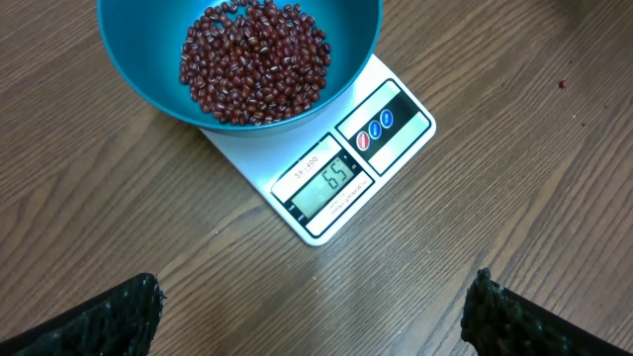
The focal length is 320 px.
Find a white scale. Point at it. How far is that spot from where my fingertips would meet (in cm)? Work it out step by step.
Where the fingertips would meet: at (314, 292), depth ~ 9.5 cm
White scale: at (327, 178), depth ~ 25.8 cm
Forward = object depth - fingertip depth = 25.8 - 9.5 = 16.3 cm
Right of the fingertips ~ 0.9 cm
Down from the fingertips ~ -3.4 cm
Straight-line distance = sqrt(forward**2 + right**2 + down**2) = sqrt(16.3**2 + 0.9**2 + (-3.4)**2) = 16.7 cm
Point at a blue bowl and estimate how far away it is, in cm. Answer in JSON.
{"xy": [238, 60], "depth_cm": 23.9}
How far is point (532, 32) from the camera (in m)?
0.319
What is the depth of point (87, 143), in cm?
26.7
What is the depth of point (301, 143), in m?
0.258
